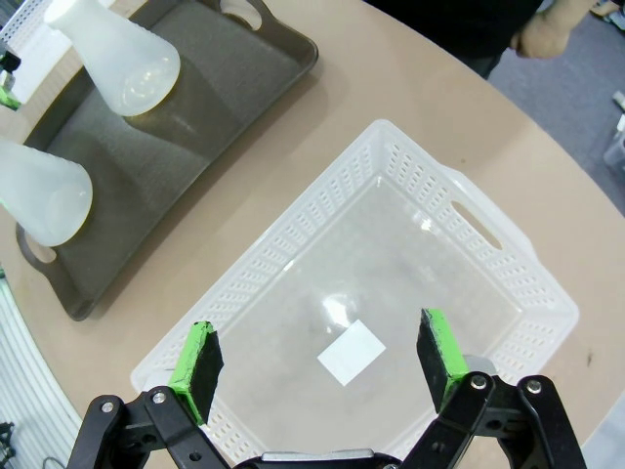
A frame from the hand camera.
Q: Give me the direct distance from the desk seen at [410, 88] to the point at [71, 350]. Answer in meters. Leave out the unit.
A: 0.486
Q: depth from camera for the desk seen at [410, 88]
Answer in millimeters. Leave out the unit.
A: 325
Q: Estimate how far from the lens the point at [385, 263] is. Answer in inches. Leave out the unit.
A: 12.0
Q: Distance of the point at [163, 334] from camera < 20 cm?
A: no
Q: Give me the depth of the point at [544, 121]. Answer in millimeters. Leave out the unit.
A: 1172
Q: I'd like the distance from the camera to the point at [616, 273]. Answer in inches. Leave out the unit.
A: 10.5
